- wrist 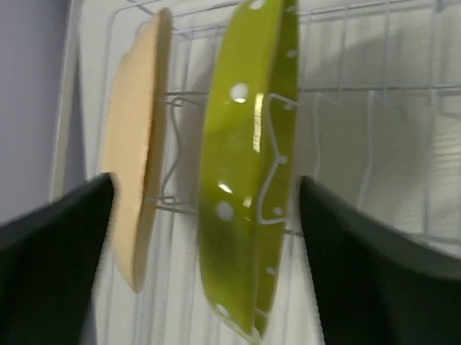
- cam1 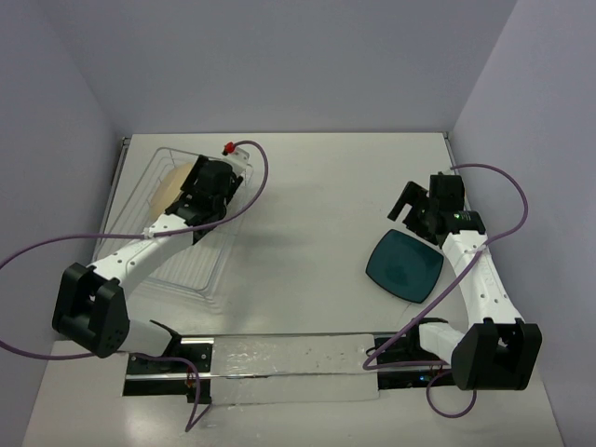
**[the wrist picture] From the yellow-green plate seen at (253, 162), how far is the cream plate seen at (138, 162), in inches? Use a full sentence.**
Measured in 3D, the distance from the yellow-green plate seen at (253, 162) to the cream plate seen at (138, 162) is 3.6 inches.

